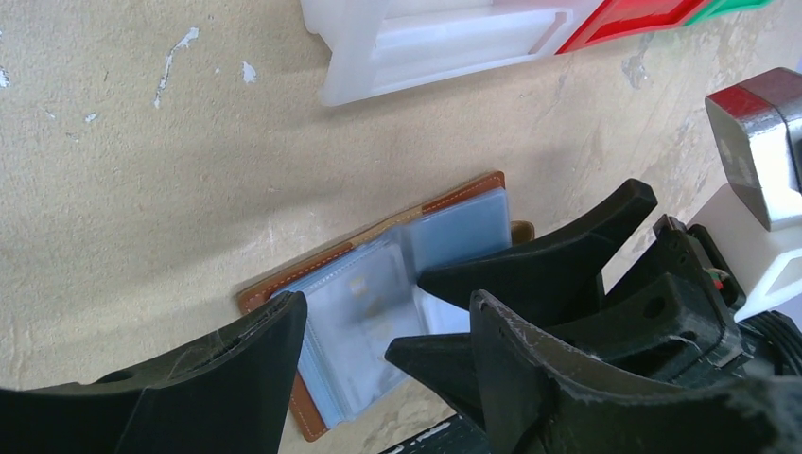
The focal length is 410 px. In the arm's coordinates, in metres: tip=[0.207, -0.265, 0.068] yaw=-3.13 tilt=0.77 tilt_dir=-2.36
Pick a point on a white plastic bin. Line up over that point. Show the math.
White plastic bin: at (405, 43)
Spot straight below the gripper: (322, 252)
Error right in the image ≈ 0.014 m
Error up in the image ≈ 0.087 m
Image right, in the arm's axes = (cos(yaw), sin(yaw)) = (cos(-3.13), sin(-3.13)) = (-1.000, -0.012)
Image up, in the arm's axes = (-sin(yaw), cos(yaw)) = (0.012, -1.000)
Move = error right * image right + error up * image up = 0.014 * (-1.000, -0.012) + 0.087 * (0.012, -1.000) = (-0.013, -0.087) m
New position = tip + move = (0.207, -0.265) + (-0.013, -0.087) = (0.194, -0.352) m
Distance to move = sqrt((-0.013)^2 + (-0.087)^2) = 0.088 m
Lined up before the move (within 0.02 m)? 0.088 >= 0.02, so no
